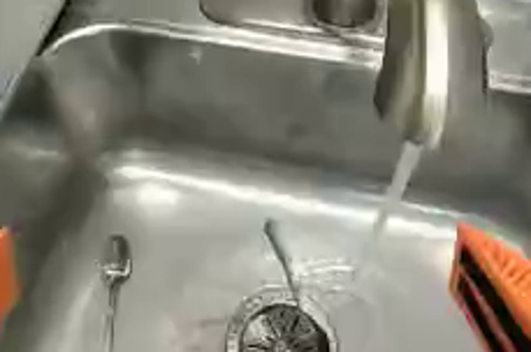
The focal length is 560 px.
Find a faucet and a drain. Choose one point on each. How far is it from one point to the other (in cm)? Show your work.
Faucet: at (430, 82), depth ≈ 23.8 cm
Drain: at (281, 341), depth ≈ 55.9 cm
Gap across the image ≈ 24.6 cm
Depth gap = 55.9 − 23.8 = 32.1 cm
Distance = √(gap across the image² + depth gap²) = √(24.6² + 32.1²) = 40.4 cm
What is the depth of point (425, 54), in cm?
24.0
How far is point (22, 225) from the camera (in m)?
0.498
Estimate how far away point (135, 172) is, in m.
0.639
